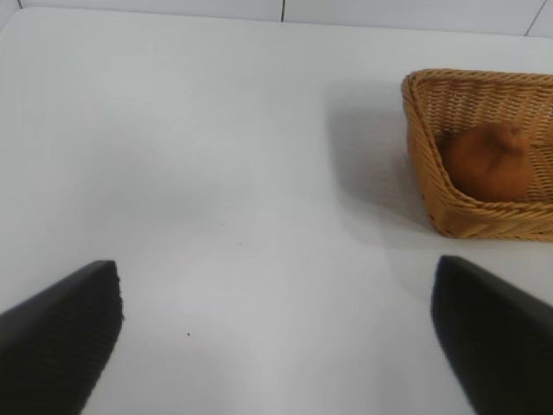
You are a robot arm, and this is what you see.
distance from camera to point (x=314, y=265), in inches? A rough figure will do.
Looks like 16 inches.
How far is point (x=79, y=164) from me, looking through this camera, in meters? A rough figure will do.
About 0.47 meters.
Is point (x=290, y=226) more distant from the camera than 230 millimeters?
yes
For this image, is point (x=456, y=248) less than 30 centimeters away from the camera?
no
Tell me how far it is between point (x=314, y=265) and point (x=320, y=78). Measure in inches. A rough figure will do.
approx 11 inches
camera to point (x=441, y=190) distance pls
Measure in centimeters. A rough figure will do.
About 38 centimeters from the camera.
